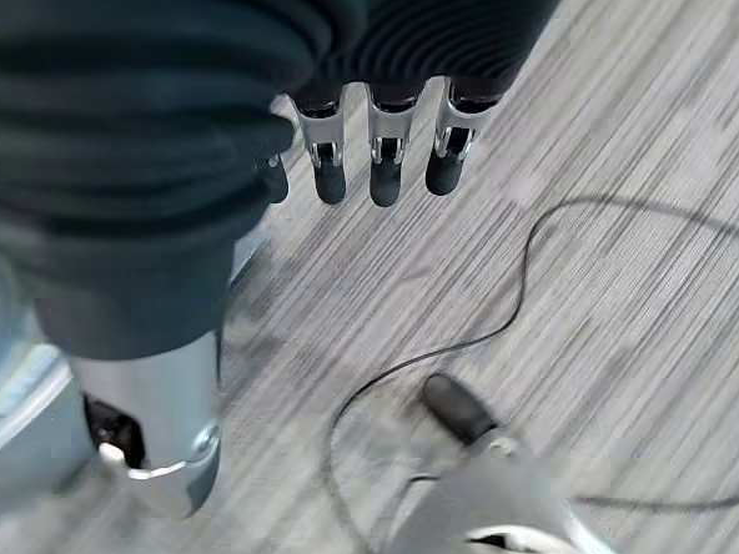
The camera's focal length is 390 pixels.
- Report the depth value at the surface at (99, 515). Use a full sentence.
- Looking through the camera, the surface at (99, 515) is about 541 mm away.
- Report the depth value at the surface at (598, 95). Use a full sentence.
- Looking through the camera, the surface at (598, 95) is about 632 mm away.
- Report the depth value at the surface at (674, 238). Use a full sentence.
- Looking through the camera, the surface at (674, 238) is about 597 mm away.
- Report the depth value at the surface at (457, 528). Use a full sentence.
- Looking through the camera, the surface at (457, 528) is about 296 mm away.
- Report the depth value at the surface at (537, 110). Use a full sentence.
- Looking through the camera, the surface at (537, 110) is about 634 mm away.
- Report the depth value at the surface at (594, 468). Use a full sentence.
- Looking through the camera, the surface at (594, 468) is about 547 mm away.
